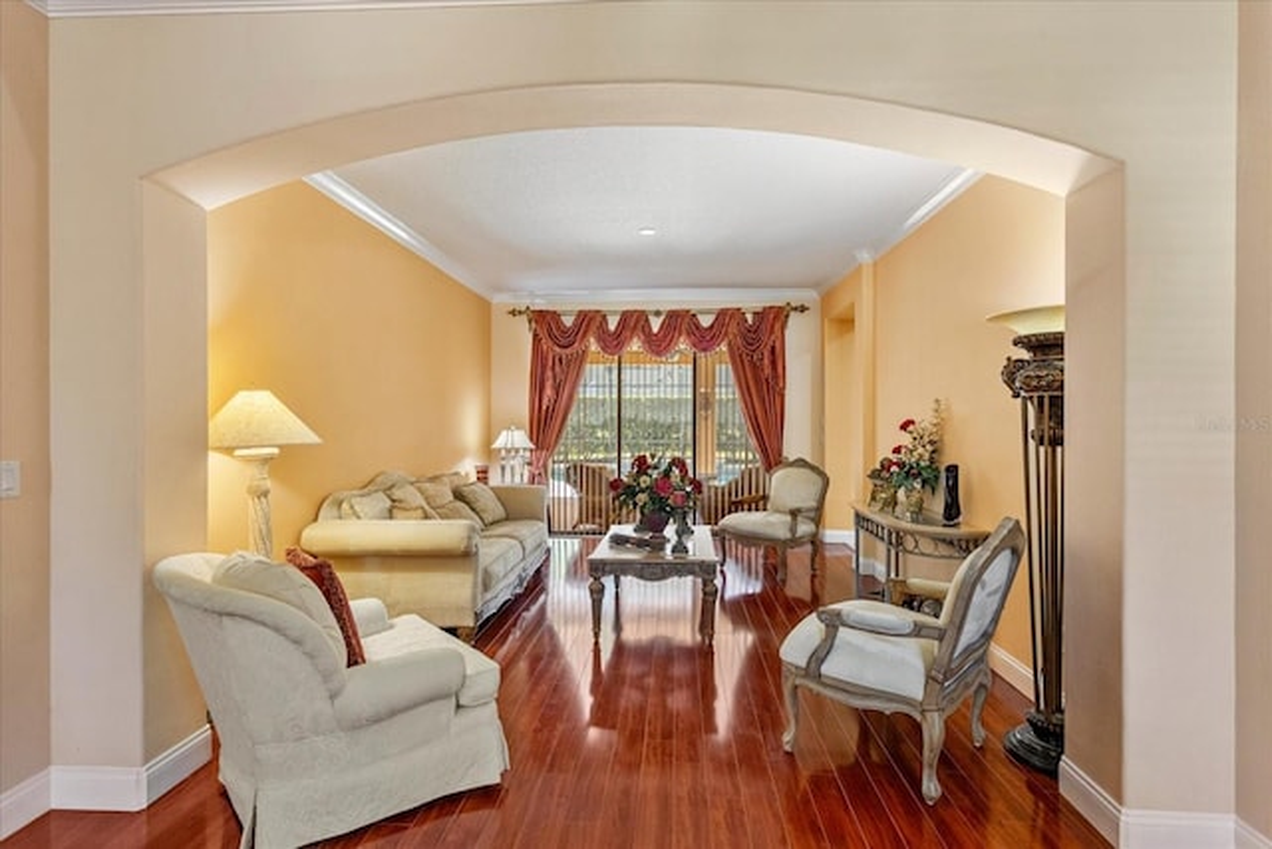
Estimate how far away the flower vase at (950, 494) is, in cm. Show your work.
Edge pixels: (951, 463), (951, 525)
Physical size ≈ 37.8 cm
Apparent size = 525 - 463 = 62 px
Focal length ≈ 640 px
Distance = focal length × physical size / apparent size = 640 × 37.8 / 62 = 390.2 cm
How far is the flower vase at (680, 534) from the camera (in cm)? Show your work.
Edge pixels: (686, 510), (680, 555)
Physical size ≈ 30.7 cm
Apparent size = √((686 - 680)² + (555 - 510)²) = 45 px
Distance = focal length × physical size / apparent size = 640 × 30.7 / 45 = 436.6 cm
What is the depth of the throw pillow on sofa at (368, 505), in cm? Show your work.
Edge pixels: (339, 506), (391, 506)
Physical size ≈ 33.3 cm
Apparent size = 391 - 339 = 52 px
Distance = focal length × physical size / apparent size = 640 × 33.3 / 52 = 409.8 cm
